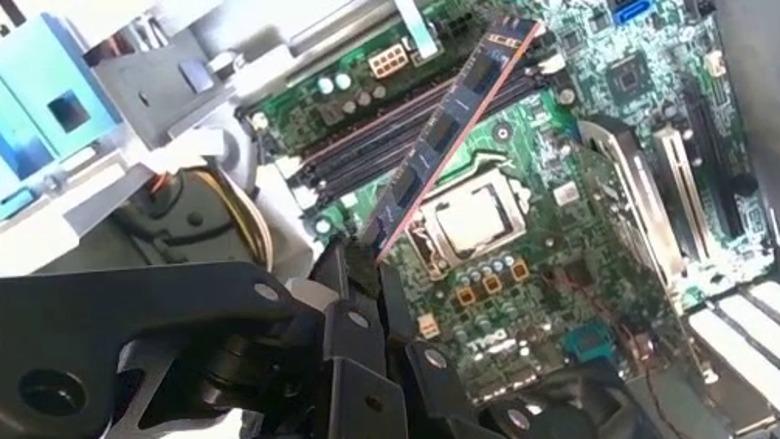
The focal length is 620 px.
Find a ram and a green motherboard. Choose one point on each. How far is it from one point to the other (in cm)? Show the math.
Ram: pixel (455, 124), depth ≈ 15.7 cm
Green motherboard: pixel (574, 233), depth ≈ 37.8 cm
Gap in the image plane ≈ 11.6 cm
Depth gap = 37.8 − 15.7 = 22.1 cm
Distance = √(gap in the image plane² + depth gap²) = √(11.6² + 22.1²) = 25.0 cm
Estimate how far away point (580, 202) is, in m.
0.369
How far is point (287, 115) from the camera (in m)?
0.351
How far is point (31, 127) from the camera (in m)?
0.209
